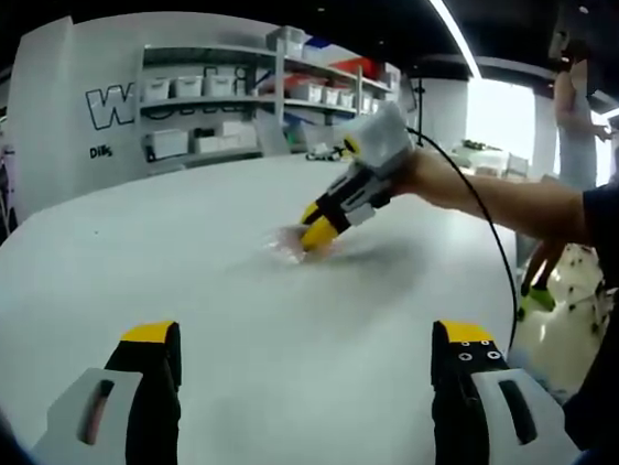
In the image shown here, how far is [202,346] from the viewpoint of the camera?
0.172m

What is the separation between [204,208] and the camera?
1.604 ft

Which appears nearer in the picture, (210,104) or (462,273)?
(462,273)

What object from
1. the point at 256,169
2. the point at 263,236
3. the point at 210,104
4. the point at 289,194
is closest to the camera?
the point at 263,236

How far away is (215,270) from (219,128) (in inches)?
87.62

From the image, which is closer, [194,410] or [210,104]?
[194,410]

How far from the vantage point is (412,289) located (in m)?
0.253

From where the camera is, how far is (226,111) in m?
2.220

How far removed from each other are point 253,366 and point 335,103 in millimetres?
3204

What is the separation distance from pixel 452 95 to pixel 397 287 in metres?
5.749

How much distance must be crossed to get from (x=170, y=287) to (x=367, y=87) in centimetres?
423.1

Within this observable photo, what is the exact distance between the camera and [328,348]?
18.2 cm

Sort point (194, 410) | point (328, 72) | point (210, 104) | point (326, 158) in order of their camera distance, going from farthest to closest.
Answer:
point (328, 72), point (210, 104), point (326, 158), point (194, 410)

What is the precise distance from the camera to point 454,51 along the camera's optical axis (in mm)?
2813

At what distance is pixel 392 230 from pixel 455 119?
5.461 meters

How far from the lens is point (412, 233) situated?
1.292 feet

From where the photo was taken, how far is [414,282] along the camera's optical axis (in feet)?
0.868

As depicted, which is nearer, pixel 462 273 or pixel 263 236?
pixel 462 273

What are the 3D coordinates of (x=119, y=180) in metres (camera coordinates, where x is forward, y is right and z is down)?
(1.694, -1.879, -0.499)

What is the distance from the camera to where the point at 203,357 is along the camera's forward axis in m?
0.162

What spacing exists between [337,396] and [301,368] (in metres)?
0.038

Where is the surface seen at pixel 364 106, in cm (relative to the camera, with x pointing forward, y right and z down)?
(322.3, 86.8, -197.9)

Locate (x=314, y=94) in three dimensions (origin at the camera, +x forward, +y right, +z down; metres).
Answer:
(2.469, 0.065, -1.668)
